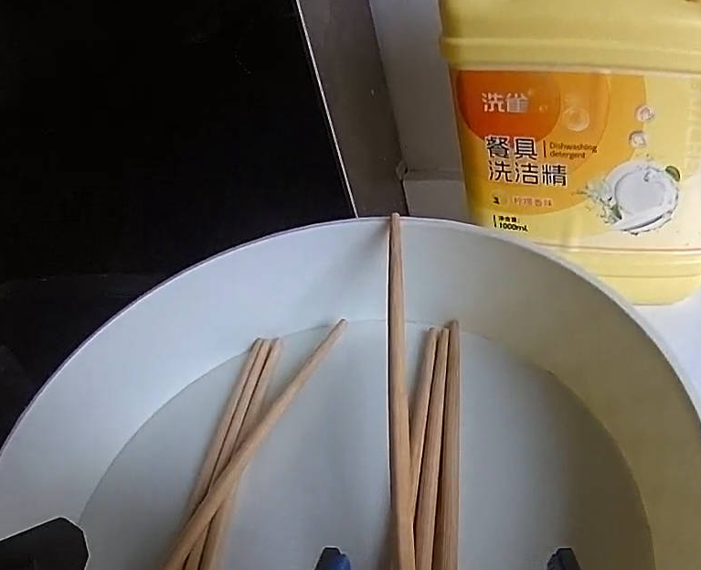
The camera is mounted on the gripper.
Compute the depth difference, the spot at x=125, y=176 minus the spot at x=96, y=23. No need to be exact. Don't use digits. eight centimetres
What is the direct line distance between the spot at x=258, y=324 and the spot at x=96, y=23? No need to be exact. Don't use digits. twenty-two centimetres
Please report the distance between the lens and the spot at x=424, y=293. No need to be exact. Don't use digits. twenty-seven centimetres
Taking depth into account, what's the distance between the spot at x=689, y=361 and the spot at x=125, y=176? No need to be exact. Don't use digits. thirty-eight centimetres
